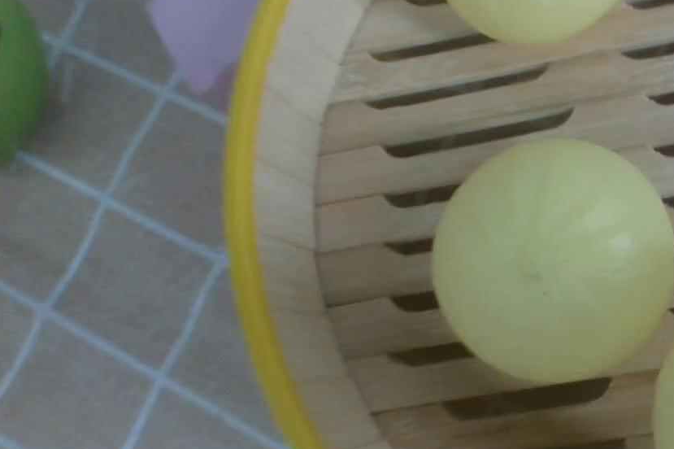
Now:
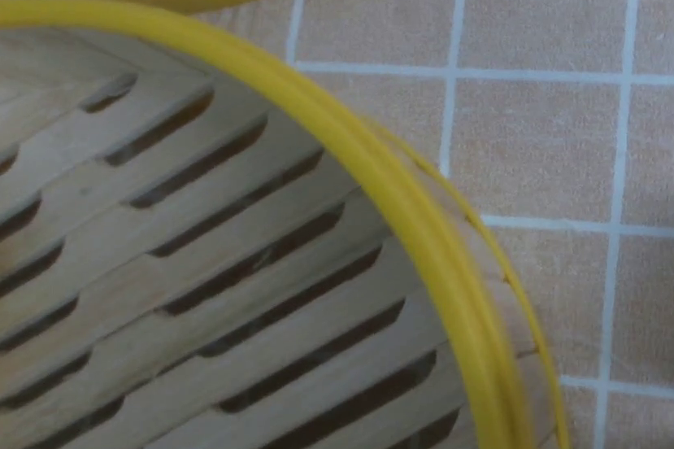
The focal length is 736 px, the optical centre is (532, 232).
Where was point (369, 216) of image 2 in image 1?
out of view
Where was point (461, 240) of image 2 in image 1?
out of view
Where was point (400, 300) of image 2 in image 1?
out of view
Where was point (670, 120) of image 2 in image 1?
out of view
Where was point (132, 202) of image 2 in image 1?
out of view
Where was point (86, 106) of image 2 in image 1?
out of view
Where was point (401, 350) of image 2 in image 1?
out of view
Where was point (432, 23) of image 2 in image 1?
out of view
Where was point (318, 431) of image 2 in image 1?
out of view
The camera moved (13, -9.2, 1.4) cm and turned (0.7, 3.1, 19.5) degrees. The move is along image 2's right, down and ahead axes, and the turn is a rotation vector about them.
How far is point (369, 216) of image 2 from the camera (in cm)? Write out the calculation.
Match in image 1: out of view, so can't triangulate
Depth by eye ≈ 17.2 cm
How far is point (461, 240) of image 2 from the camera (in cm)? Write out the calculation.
Match in image 1: out of view, so can't triangulate
Depth by eye ≈ 13.9 cm
